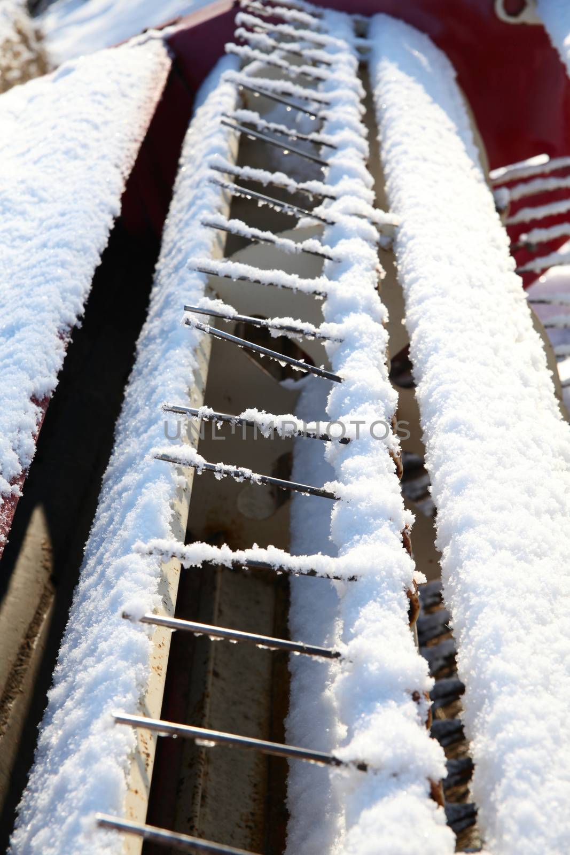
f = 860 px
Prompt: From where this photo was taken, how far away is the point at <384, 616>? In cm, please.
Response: 69.6 cm

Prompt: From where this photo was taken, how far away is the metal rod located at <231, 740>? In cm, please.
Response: 63.4 cm

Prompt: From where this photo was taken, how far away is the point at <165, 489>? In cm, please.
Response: 79.8 cm

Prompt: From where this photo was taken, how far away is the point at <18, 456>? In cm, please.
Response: 79.5 cm

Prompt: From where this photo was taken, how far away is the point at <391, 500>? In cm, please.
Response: 76.3 cm

